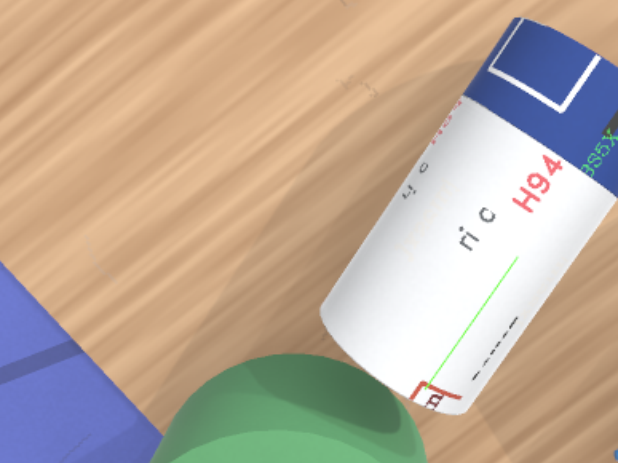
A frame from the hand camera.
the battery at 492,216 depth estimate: 9.1 cm
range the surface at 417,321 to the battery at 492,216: 1.7 cm
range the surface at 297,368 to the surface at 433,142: 4.2 cm
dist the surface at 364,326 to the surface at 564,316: 4.1 cm
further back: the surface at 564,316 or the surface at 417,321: the surface at 564,316
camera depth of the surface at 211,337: 12.5 cm
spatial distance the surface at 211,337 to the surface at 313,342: 1.6 cm
